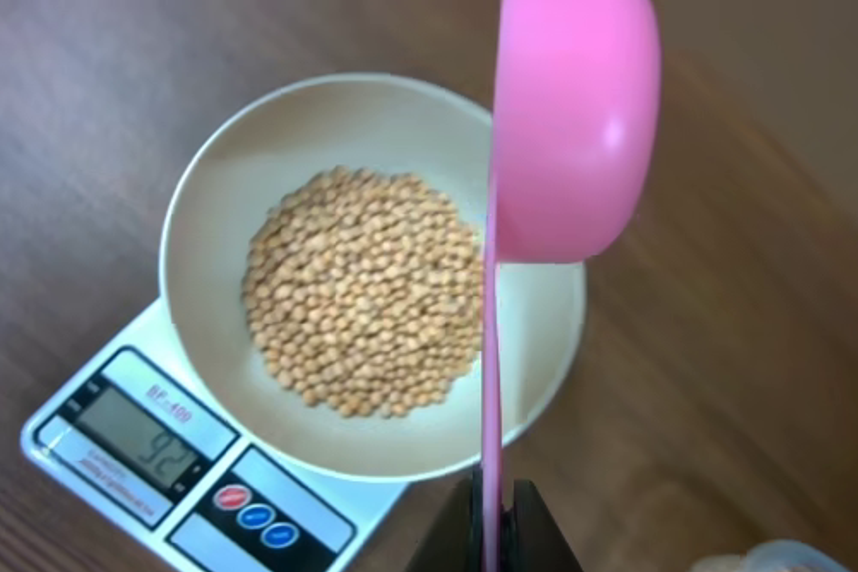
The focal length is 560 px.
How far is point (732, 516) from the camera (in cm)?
37.0
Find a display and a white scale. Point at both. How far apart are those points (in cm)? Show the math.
Display: at (136, 437), depth ≈ 25.2 cm
White scale: at (257, 524), depth ≈ 26.0 cm
Gap across the image ≈ 6.8 cm
Depth gap = 26.0 − 25.2 = 0.8 cm
Total distance = √(gap across the image² + depth gap²) = √(6.8² + 0.8²) = 6.8 cm
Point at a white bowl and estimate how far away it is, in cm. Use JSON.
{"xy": [381, 122], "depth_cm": 25.6}
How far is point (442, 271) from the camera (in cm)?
28.5
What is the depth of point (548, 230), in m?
0.113
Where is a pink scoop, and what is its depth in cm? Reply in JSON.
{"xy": [577, 60], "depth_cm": 9.6}
